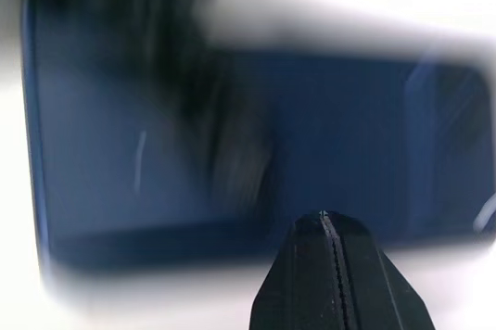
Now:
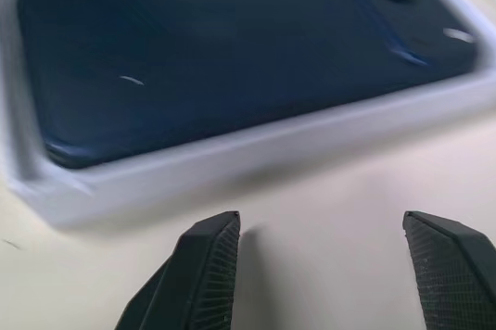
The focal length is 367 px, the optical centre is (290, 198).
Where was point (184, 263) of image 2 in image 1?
on the gripper
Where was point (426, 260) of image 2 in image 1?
on the gripper
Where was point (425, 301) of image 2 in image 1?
on the gripper
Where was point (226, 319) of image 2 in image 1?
on the gripper
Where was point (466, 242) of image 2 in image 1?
on the gripper
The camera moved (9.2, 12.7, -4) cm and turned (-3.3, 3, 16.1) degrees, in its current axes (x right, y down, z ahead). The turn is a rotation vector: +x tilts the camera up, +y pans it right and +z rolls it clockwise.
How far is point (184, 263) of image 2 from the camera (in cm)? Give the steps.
In image 1: it moves with the camera, so can't triangulate
Estimated depth ≈ 6.9 cm
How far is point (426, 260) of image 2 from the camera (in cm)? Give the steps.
In image 1: it moves with the camera, so can't triangulate
Estimated depth ≈ 8.7 cm
